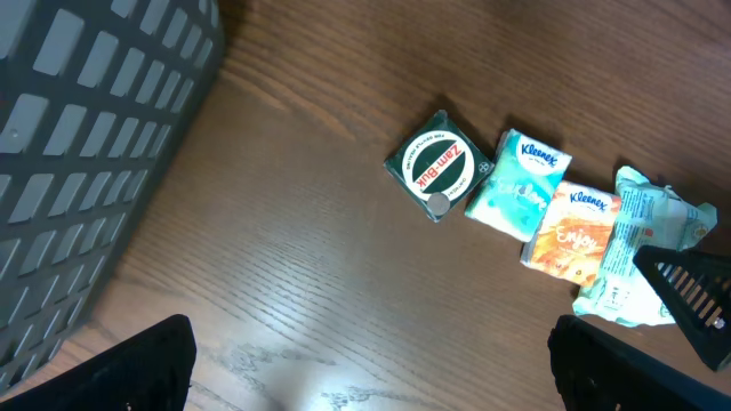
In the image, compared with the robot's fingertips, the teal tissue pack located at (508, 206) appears higher.
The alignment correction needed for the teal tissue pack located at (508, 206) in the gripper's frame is 0.11 meters right and 0.05 meters down.
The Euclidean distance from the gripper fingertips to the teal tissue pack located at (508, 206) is 0.22 meters.
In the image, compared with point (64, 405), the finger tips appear higher.
